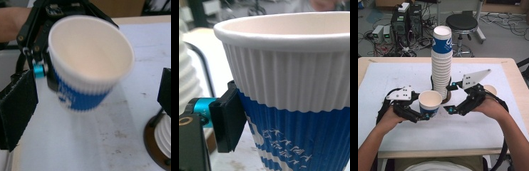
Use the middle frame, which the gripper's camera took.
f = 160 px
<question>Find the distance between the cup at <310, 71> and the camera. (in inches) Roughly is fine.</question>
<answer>approximately 2 inches</answer>
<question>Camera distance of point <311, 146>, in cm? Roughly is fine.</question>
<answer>approximately 7 centimeters</answer>
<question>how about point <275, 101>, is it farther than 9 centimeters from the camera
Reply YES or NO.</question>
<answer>NO</answer>
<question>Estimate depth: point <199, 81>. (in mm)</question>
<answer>approximately 206 millimeters</answer>
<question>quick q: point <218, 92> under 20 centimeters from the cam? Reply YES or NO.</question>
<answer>NO</answer>
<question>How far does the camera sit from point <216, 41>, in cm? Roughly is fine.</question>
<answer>approximately 54 centimeters</answer>
